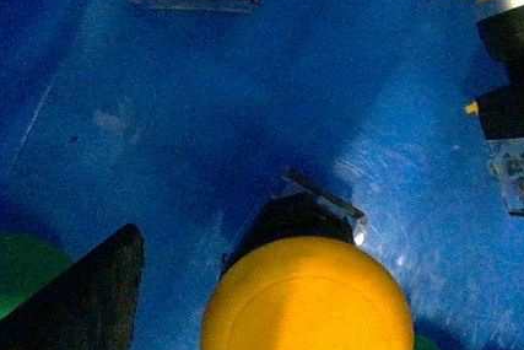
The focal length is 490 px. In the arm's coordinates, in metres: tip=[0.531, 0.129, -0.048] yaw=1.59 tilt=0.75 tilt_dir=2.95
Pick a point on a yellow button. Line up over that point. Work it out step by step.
Yellow button: at (307, 328)
Going straight down, the gripper lands at: (335, 235)
Error right in the picture ≈ -0.009 m
Error up in the picture ≈ -0.016 m
Picture right, in the arm's axes = (cos(yaw), sin(yaw)) = (cos(1.59), sin(1.59)) = (-0.019, 1.000)
Picture up, in the arm's axes = (-sin(yaw), cos(yaw)) = (-1.000, -0.019)
Move = error right × picture right + error up × picture up = -0.009 × (-0.019, 1.000) + (-0.016) × (-1.000, -0.019) = (0.016, -0.009) m
New position = tip + move = (0.531, 0.129) + (0.016, -0.009) = (0.547, 0.120) m
Length of the move = √(0.016² + (-0.009)²) = 0.018 m
Lined up before moving (within 0.02 m)? 0.018 < 0.02, so yes
